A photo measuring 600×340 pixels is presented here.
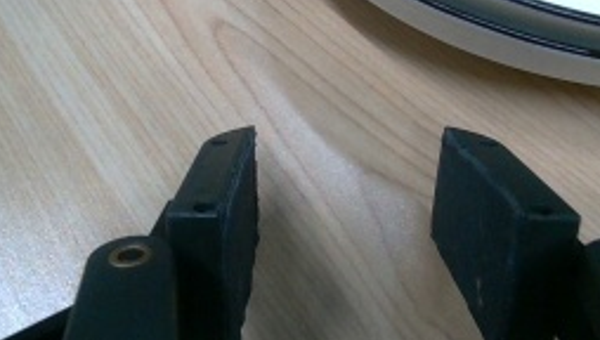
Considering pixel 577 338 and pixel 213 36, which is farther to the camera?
pixel 213 36

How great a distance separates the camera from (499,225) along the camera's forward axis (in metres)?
0.071

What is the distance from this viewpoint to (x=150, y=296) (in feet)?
0.199

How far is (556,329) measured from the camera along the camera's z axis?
0.072 meters

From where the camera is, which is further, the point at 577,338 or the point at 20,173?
the point at 20,173

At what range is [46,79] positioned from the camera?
0.130 m

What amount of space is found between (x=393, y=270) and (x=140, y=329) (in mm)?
62

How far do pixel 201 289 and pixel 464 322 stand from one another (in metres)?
0.056

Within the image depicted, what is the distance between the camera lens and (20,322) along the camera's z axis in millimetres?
101

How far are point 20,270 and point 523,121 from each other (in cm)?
11.7

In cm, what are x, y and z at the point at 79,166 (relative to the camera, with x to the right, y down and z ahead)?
(-5.1, -0.1, 11.8)

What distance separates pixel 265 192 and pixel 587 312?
0.068 meters

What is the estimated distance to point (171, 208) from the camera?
0.226 feet

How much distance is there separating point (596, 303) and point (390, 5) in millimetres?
71

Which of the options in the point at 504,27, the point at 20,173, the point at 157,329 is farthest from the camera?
the point at 20,173

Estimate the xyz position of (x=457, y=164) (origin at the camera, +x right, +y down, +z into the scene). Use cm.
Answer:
(2.6, -0.1, 8.4)

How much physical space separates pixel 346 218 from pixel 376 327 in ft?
0.076

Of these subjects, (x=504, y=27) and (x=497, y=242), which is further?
(x=504, y=27)

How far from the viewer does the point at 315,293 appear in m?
0.104

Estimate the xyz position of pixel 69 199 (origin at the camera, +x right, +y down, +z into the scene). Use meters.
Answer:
(-0.051, 0.006, 0.114)

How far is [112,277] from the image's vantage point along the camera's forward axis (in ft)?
0.208

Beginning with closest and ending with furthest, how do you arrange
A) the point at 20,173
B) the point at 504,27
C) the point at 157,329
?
the point at 157,329 < the point at 504,27 < the point at 20,173

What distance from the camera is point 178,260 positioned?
0.231 feet
